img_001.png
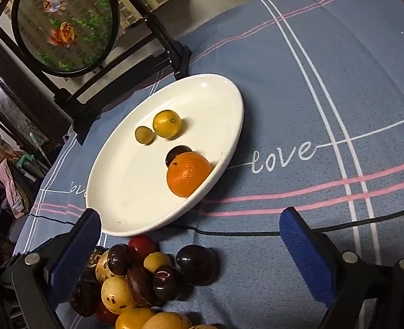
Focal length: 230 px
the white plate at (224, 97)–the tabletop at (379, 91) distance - 7 inches.
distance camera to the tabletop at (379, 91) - 6 inches.
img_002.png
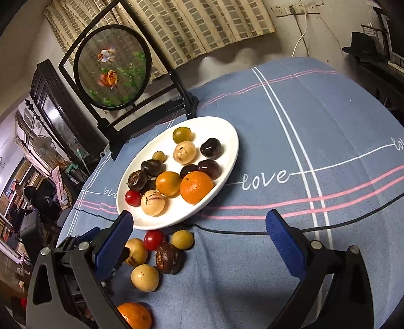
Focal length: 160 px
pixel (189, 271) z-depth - 6 inches.
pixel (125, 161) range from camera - 18 inches.
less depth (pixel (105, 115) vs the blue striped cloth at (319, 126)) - The blue striped cloth at (319, 126).
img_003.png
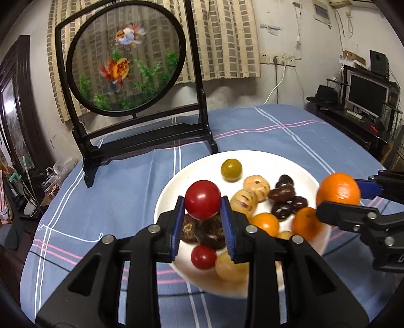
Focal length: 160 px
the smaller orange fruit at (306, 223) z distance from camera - 6 inches.
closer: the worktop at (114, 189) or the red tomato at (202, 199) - The red tomato.
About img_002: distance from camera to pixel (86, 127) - 52 inches.
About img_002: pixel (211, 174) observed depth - 9 inches.
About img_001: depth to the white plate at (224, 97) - 11 inches.
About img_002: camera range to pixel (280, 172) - 7 inches.
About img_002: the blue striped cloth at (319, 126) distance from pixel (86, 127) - 72 inches.
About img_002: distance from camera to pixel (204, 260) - 6 inches.
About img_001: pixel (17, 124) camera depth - 54 inches.
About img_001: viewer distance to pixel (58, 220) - 15 inches.
